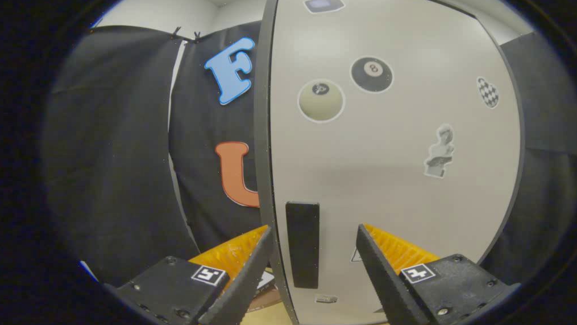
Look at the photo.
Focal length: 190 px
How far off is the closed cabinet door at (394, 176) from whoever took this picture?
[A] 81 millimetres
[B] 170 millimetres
B
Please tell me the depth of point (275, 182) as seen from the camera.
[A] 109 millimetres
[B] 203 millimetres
B
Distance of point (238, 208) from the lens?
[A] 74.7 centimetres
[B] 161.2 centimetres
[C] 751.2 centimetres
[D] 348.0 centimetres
A
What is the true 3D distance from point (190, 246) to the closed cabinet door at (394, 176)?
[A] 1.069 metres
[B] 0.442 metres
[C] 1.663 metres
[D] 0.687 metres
A
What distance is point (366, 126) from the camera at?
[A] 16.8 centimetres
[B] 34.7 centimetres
A
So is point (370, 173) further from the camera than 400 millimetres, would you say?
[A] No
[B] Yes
A
